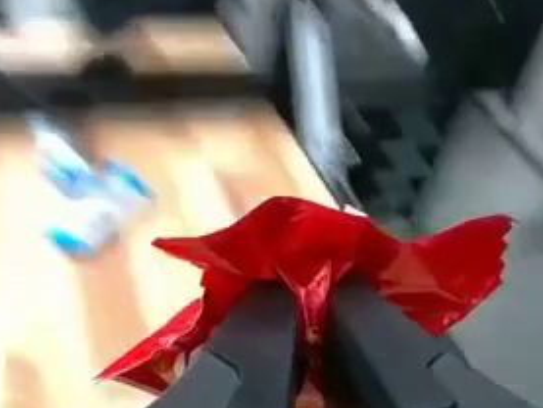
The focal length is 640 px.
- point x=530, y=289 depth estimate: 175 cm
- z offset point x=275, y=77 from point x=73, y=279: 20 cm
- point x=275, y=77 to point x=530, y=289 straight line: 137 cm
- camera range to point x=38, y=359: 38 cm
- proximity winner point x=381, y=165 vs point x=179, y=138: point x=179, y=138
